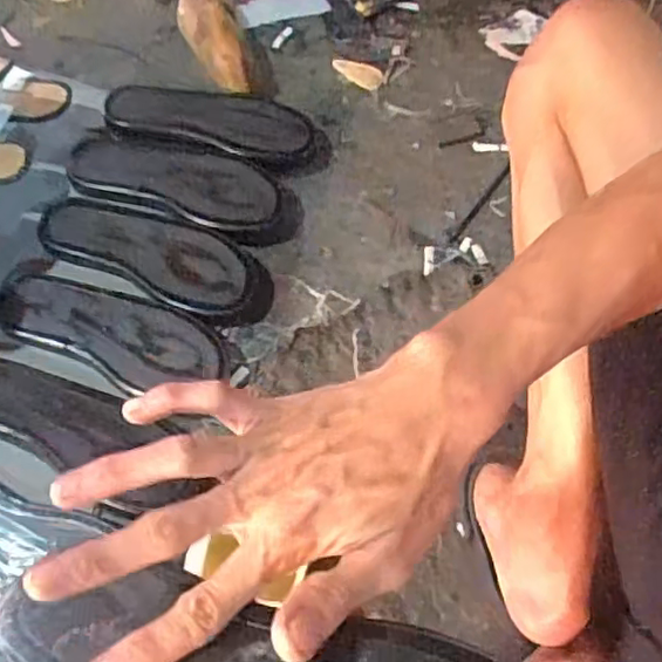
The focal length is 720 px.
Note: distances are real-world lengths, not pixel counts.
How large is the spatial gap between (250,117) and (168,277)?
0.793ft

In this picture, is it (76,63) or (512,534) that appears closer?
(512,534)

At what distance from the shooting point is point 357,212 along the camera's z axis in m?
0.844

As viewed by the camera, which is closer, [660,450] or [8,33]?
[660,450]

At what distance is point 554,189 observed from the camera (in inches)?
23.20

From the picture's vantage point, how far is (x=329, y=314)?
2.568 feet

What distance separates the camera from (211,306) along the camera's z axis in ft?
2.482

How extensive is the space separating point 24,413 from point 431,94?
0.623 m

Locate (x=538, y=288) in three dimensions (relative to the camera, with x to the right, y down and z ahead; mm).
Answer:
(106, -21, 369)

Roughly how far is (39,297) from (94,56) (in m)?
0.380

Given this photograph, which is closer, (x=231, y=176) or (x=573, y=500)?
(x=573, y=500)

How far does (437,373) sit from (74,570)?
0.176m

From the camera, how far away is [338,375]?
2.391 ft

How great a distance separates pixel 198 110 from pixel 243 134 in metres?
0.059

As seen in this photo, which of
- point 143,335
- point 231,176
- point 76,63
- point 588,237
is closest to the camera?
point 588,237

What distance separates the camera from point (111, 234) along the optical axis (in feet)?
2.650

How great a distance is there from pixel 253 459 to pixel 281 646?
8.3 centimetres

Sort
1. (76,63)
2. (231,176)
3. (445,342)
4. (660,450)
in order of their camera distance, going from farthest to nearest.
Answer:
(76,63) > (231,176) > (660,450) > (445,342)

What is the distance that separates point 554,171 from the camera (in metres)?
0.587

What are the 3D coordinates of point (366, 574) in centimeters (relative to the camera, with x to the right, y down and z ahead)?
(1.5, 10.1, 29.3)

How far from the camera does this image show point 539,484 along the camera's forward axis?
21.32 inches

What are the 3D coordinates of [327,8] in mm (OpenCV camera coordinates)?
(-5, -449, 1030)

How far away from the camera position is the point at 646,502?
0.501 metres
